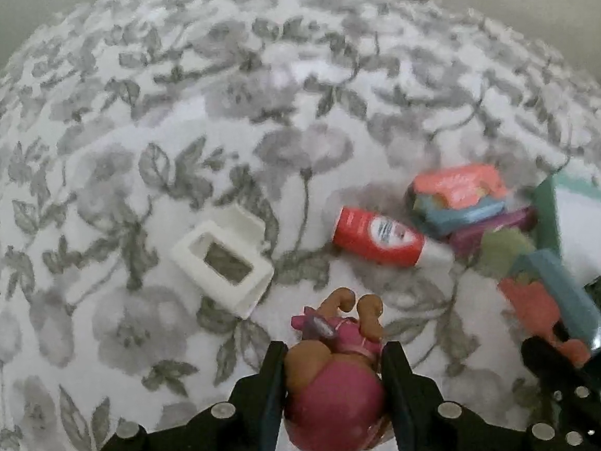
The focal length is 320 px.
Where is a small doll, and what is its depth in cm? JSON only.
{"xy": [334, 411], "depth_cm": 9.1}
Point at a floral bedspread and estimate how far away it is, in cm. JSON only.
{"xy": [282, 99], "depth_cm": 23.0}
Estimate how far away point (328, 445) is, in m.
0.092
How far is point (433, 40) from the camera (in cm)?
27.2
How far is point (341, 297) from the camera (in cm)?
14.4
